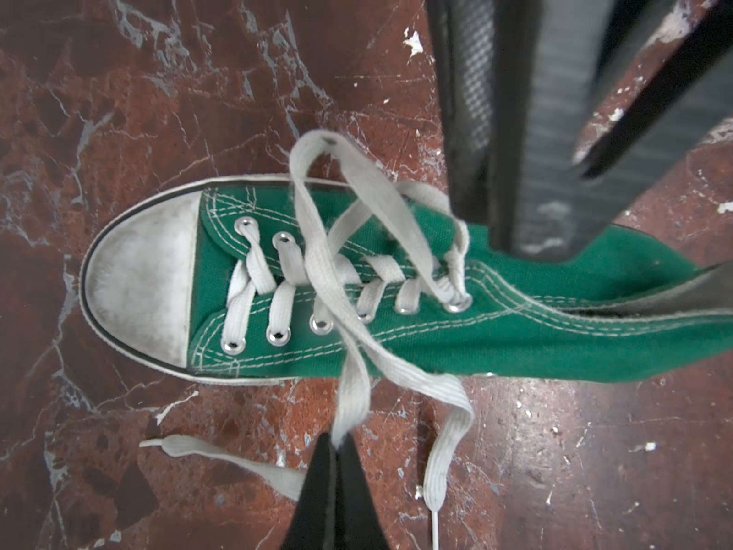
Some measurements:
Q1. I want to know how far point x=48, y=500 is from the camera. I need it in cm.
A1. 14.9

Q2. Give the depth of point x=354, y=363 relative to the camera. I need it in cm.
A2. 11.3

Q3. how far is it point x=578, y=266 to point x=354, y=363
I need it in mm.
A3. 96

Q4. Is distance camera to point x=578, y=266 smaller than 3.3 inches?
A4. no

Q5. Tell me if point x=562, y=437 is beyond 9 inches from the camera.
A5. no

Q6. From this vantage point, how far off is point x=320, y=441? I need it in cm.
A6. 8.7

